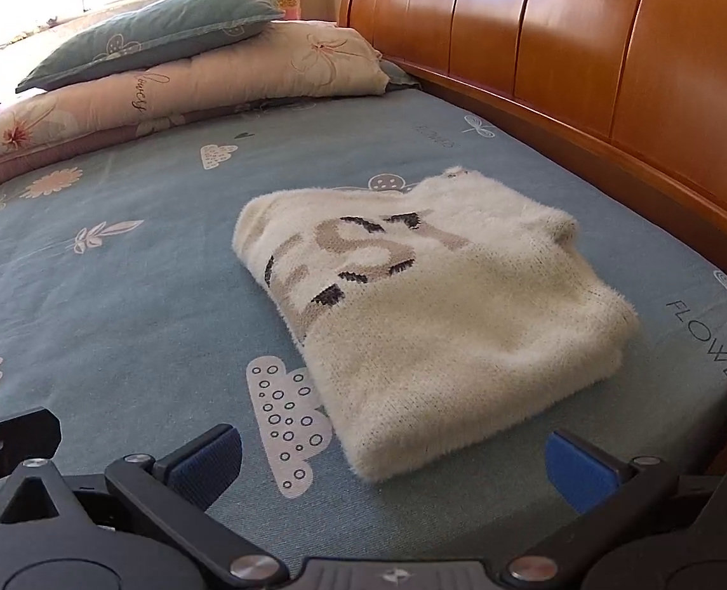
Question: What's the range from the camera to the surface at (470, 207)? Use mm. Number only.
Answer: 417

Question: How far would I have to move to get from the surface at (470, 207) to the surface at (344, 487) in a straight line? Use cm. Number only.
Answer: 26.5

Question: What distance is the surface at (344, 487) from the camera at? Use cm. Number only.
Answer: 29.1

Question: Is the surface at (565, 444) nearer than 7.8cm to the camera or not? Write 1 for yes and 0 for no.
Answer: 0

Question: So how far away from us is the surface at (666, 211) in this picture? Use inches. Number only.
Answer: 19.9

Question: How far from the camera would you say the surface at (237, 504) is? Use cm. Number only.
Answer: 28.4

